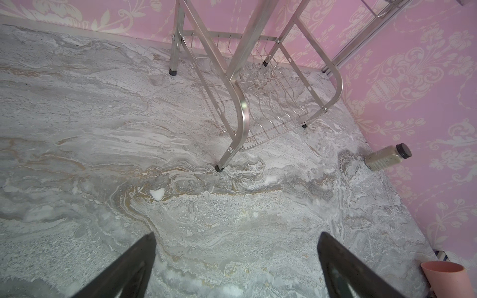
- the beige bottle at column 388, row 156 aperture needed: 5.3 cm
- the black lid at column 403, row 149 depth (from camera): 48.2 cm
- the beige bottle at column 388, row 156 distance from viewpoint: 50.6 cm
